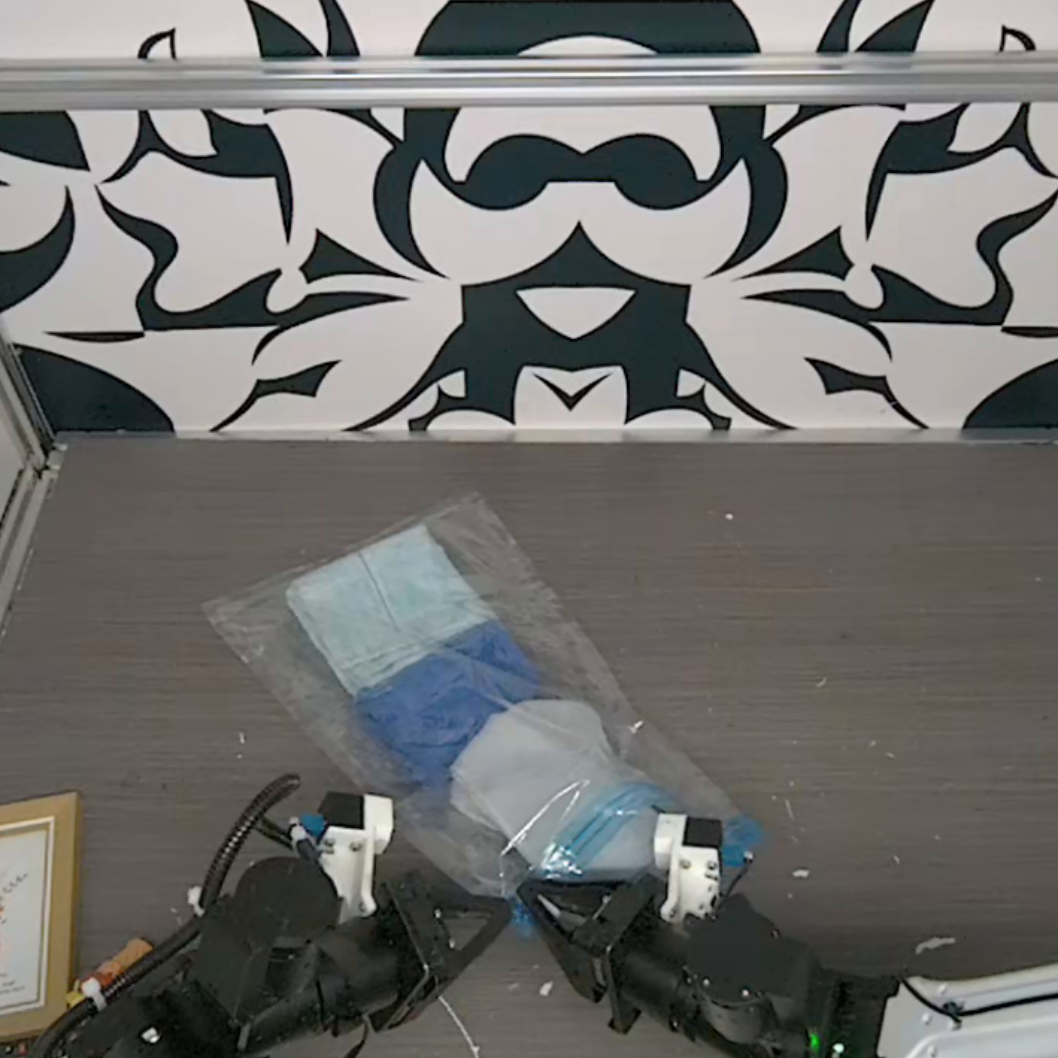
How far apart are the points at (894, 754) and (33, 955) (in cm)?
72.5
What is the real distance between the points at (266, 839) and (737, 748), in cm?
44.0
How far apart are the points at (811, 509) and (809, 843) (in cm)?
38.8
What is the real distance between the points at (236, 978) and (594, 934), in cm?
22.6
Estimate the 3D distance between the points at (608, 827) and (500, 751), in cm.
15.0
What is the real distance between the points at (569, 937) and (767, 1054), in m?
0.143
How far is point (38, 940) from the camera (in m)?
0.872
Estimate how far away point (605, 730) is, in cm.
95.2
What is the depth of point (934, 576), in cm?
112.2
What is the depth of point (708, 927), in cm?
64.3
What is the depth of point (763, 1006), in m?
0.626
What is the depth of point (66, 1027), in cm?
60.9
